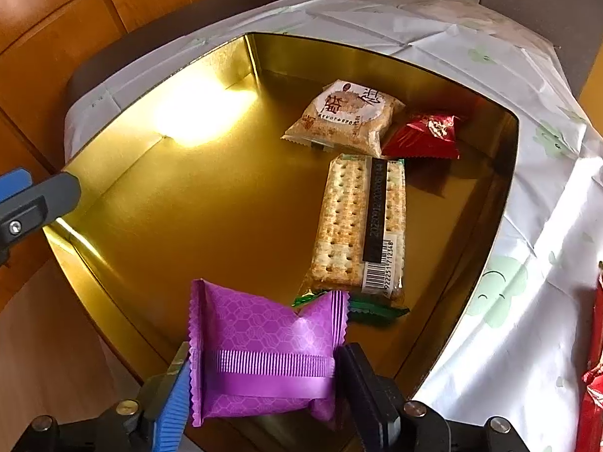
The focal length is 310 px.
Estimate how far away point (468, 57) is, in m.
0.259
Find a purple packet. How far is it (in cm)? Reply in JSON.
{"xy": [262, 357], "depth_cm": 9.6}
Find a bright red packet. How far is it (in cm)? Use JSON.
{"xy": [430, 136], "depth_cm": 17.9}
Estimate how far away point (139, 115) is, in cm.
23.3
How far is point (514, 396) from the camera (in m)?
0.124
